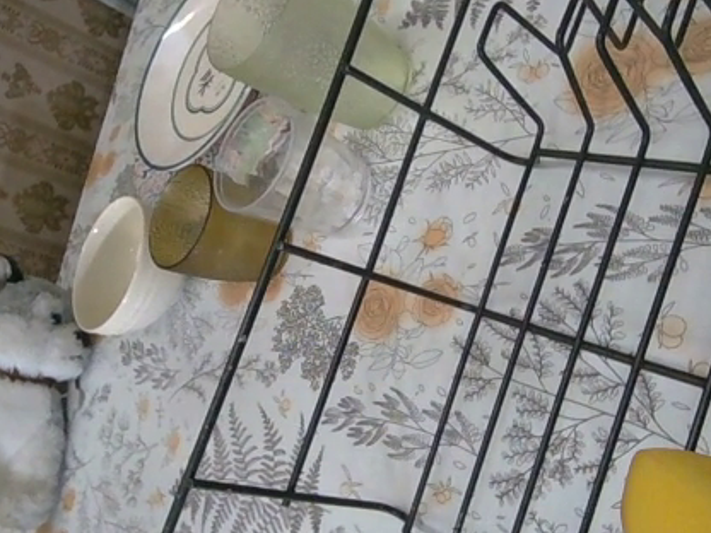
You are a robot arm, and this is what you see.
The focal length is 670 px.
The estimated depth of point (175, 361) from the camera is 53.1 centimeters.
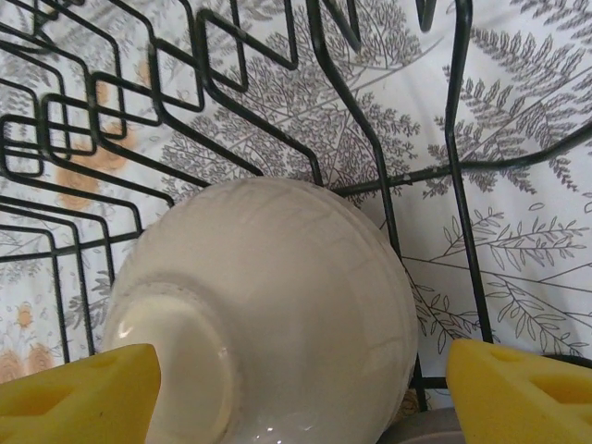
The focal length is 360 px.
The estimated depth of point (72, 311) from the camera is 24.9 centimeters.
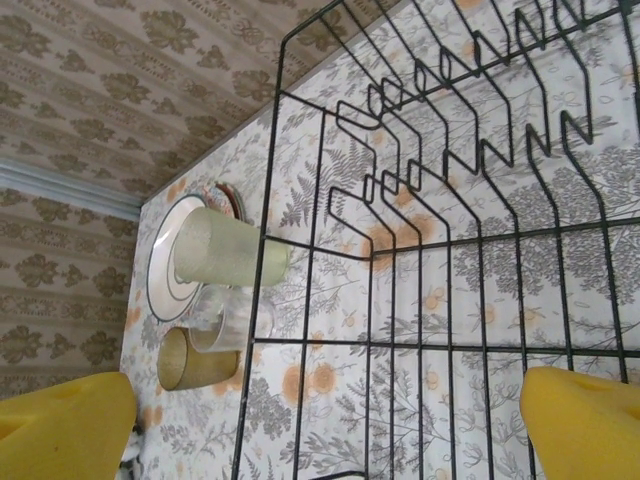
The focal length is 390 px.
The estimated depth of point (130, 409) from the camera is 9.3 centimeters.
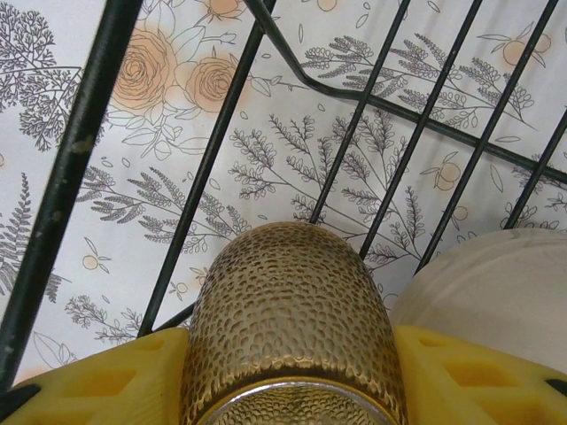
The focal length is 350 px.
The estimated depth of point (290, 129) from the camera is 16.9 centimeters.
